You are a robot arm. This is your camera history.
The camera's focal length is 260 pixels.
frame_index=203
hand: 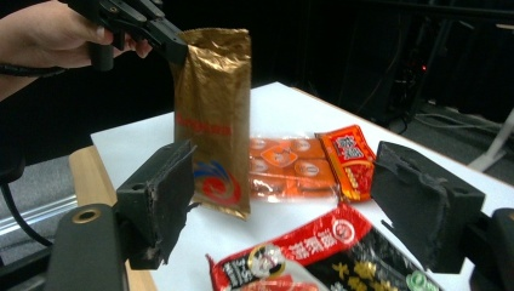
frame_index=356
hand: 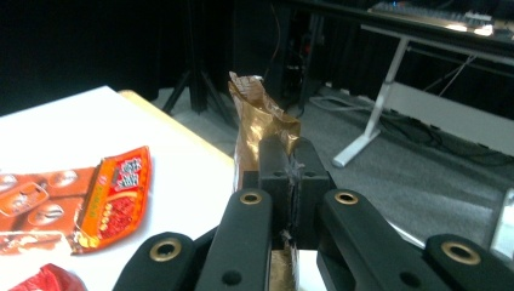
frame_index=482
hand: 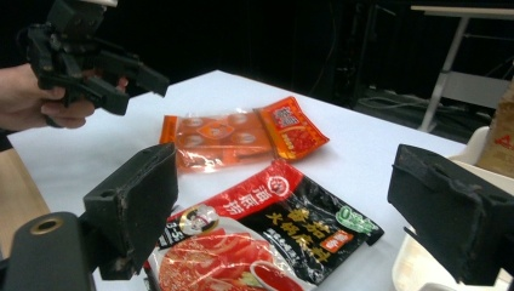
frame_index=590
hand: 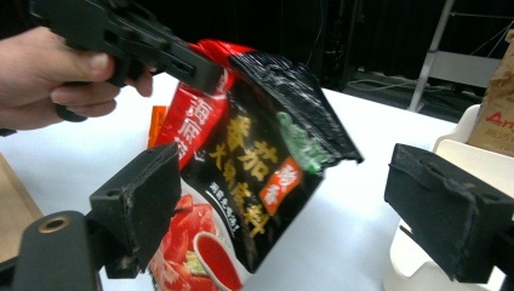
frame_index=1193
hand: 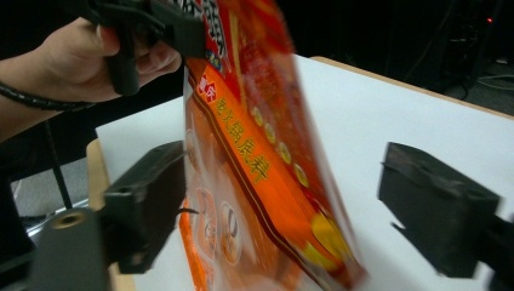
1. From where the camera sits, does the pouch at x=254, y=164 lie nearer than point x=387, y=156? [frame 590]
Yes.
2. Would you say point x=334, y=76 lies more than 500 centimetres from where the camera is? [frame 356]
No.
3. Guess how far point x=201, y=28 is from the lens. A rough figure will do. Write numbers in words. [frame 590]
One hundred fifty-one centimetres.
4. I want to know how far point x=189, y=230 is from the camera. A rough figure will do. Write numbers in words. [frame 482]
Twenty-six centimetres.
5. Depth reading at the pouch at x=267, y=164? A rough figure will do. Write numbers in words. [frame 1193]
Thirteen centimetres.
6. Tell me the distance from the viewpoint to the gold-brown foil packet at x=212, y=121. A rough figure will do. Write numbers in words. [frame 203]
Twenty-four centimetres.
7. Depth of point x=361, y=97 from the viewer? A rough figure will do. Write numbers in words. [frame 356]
Two hundred seven centimetres.
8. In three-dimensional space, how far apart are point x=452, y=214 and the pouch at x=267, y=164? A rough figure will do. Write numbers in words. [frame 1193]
Eight centimetres.
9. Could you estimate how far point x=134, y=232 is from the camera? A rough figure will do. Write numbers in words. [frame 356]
Thirty-six centimetres.
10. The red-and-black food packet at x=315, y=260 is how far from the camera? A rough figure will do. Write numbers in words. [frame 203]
Twenty-eight centimetres.
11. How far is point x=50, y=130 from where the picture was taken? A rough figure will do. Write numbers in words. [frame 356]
Fifty-two centimetres.
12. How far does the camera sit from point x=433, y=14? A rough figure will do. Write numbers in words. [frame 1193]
One hundred twenty-three centimetres.
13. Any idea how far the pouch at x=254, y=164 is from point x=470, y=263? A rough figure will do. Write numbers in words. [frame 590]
Twelve centimetres.
